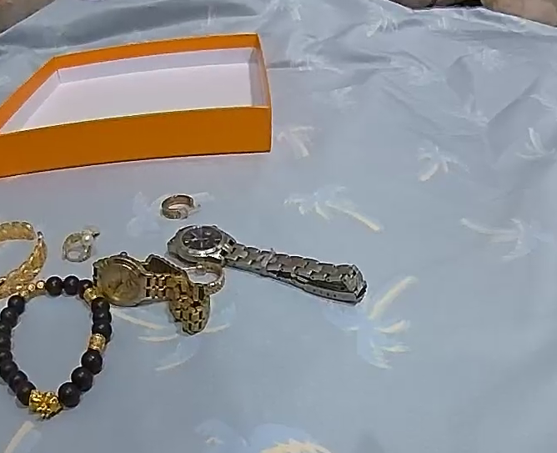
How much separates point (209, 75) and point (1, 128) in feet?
0.64

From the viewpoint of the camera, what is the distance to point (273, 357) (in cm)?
18.4

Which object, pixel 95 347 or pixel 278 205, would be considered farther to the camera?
pixel 278 205

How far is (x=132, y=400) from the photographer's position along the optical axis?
0.546 ft

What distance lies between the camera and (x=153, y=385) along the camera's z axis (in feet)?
0.57

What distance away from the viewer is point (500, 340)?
19.0 centimetres

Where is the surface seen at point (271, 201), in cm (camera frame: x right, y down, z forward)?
(-0.4, -1.4, 28.1)

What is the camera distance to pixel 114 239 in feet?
0.83

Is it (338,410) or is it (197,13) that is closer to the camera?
(338,410)

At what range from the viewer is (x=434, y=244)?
246mm

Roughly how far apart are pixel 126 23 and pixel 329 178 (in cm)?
37.0

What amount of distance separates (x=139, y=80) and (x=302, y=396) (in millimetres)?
384

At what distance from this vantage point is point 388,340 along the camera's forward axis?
0.625 feet

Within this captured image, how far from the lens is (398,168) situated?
31.5 cm

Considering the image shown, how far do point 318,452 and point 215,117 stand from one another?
222 millimetres

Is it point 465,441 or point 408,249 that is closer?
point 465,441

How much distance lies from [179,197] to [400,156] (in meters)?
0.14

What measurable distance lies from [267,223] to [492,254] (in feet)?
0.37

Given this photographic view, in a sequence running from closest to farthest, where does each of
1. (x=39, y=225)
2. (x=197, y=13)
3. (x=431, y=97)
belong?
(x=39, y=225)
(x=431, y=97)
(x=197, y=13)

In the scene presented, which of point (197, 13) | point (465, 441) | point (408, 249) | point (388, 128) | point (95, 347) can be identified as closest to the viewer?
point (465, 441)

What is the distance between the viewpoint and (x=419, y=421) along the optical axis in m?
0.16

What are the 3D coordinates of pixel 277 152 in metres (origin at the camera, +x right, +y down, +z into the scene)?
(-0.001, -0.048, 0.332)

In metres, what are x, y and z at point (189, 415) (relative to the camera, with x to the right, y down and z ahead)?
(-0.030, 0.062, 0.162)
